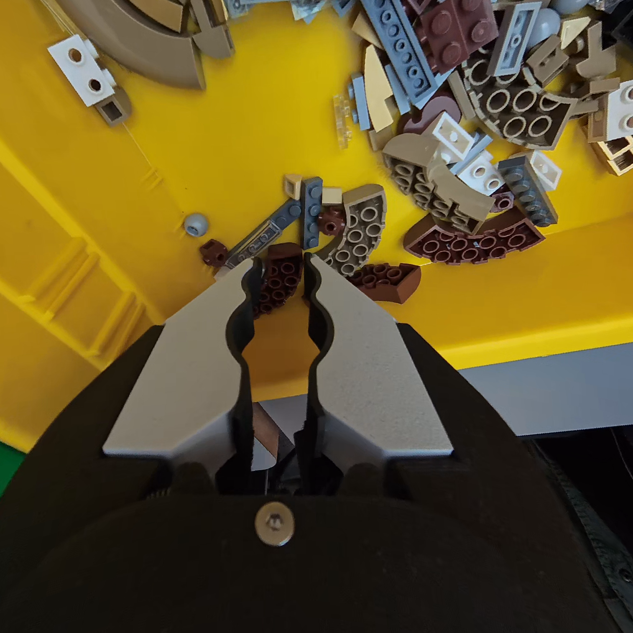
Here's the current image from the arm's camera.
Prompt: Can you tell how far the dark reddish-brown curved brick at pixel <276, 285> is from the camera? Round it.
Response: 16 centimetres

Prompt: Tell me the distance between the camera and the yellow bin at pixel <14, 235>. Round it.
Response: 8 centimetres

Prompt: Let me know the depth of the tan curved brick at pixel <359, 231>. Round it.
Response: 14 centimetres

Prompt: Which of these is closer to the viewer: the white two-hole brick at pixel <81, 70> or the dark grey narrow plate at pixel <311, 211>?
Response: the white two-hole brick

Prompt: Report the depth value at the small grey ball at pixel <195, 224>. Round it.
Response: 13 centimetres

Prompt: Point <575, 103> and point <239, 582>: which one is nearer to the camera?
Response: point <239, 582>

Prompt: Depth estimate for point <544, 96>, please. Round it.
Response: 11 centimetres

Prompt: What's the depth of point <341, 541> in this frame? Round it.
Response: 5 centimetres

